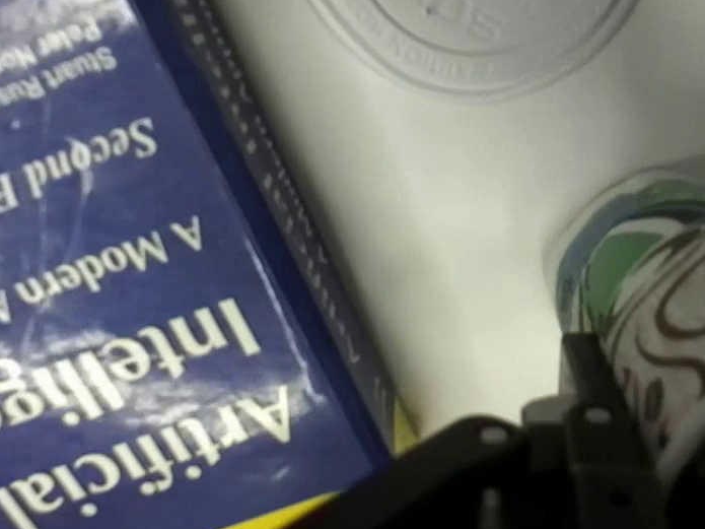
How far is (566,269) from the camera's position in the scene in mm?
197

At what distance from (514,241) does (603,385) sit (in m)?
0.074

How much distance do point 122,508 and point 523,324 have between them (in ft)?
0.386

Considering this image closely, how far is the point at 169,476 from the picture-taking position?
0.191m

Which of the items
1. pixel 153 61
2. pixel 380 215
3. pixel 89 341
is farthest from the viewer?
pixel 380 215

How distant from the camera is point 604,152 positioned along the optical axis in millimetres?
192

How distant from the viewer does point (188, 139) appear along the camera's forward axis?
0.157 metres

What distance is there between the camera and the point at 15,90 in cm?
15.6

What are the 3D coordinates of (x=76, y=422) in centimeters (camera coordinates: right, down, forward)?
(-6.4, 3.8, 18.5)

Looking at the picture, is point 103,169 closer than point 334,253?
Yes

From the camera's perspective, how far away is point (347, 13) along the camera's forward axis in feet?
0.591

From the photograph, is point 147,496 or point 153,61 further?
point 147,496

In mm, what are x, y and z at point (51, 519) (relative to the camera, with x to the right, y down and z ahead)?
(-74, 64, 196)

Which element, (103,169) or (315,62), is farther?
(315,62)

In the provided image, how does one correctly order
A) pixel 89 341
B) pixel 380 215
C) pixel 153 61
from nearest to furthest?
pixel 153 61, pixel 89 341, pixel 380 215

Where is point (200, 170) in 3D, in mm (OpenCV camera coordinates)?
(-30, -19, 160)

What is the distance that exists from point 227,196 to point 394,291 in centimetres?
6.6

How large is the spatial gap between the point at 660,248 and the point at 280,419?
3.85 inches

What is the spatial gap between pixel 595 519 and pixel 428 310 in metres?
0.127

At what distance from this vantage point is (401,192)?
0.200 meters

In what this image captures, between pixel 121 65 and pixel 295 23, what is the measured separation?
0.161 ft

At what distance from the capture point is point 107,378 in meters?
0.180

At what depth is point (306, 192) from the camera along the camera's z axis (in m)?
0.202
